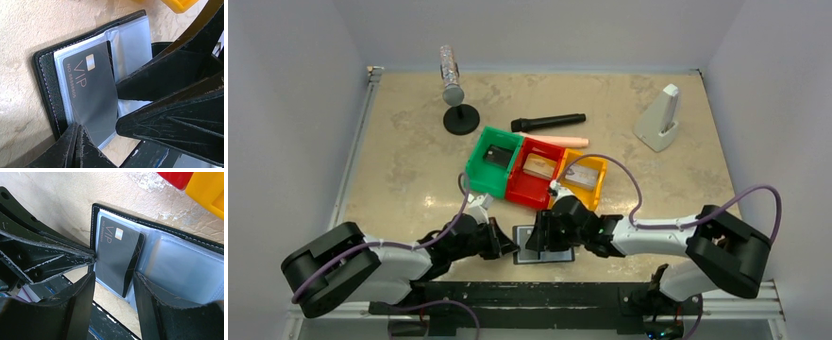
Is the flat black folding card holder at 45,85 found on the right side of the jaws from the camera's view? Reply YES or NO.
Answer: NO
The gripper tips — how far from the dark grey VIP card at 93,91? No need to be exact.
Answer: approximately 3 cm
